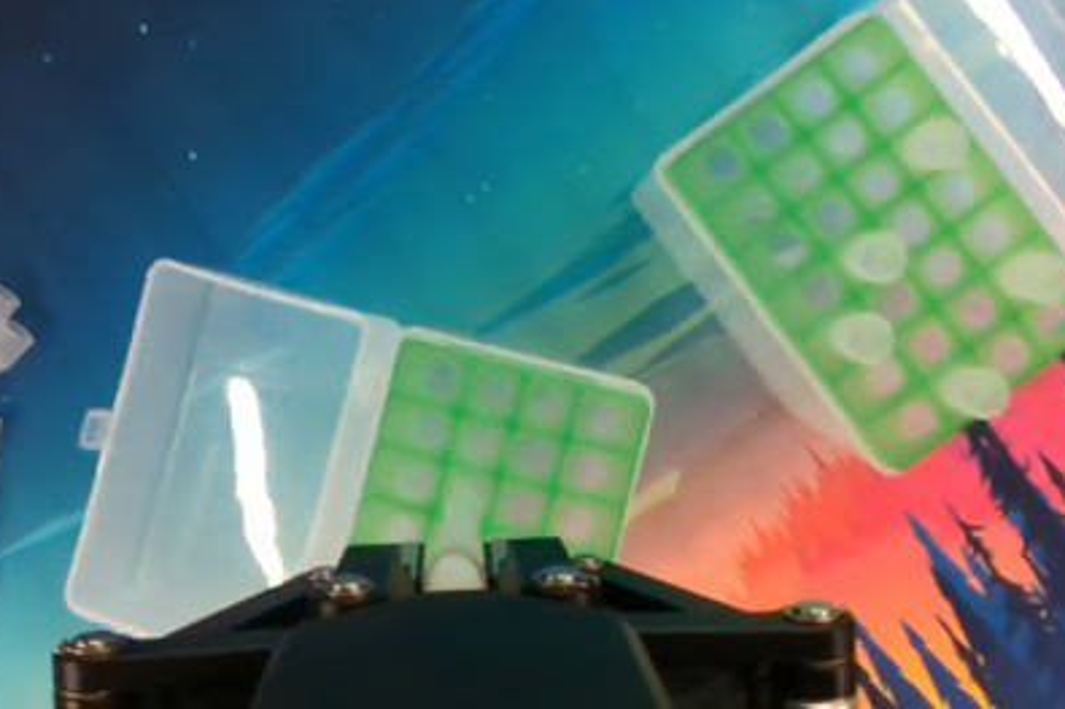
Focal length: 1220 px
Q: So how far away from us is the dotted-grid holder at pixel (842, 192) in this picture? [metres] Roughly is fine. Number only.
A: 0.39
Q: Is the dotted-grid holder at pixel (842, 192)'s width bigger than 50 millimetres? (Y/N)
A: Y
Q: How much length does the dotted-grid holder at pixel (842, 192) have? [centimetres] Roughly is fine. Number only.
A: 12
